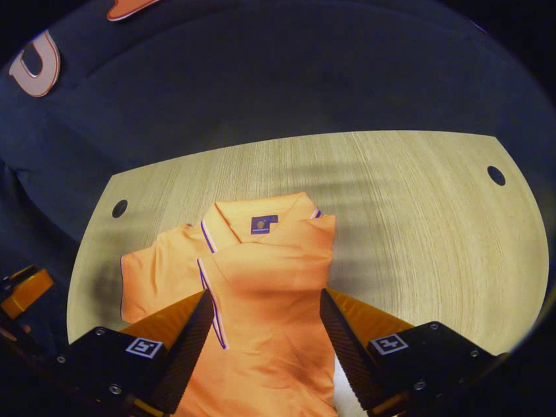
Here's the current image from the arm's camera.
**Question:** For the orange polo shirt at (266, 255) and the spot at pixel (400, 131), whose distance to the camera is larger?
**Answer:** The spot at pixel (400, 131).

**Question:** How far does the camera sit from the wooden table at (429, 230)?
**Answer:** 9.9 in.

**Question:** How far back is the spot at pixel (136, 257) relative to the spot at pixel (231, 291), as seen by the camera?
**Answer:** 2.5 in.

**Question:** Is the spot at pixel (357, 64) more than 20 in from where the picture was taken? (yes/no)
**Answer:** No.

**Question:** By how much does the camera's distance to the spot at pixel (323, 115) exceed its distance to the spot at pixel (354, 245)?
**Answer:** 3.1 in.

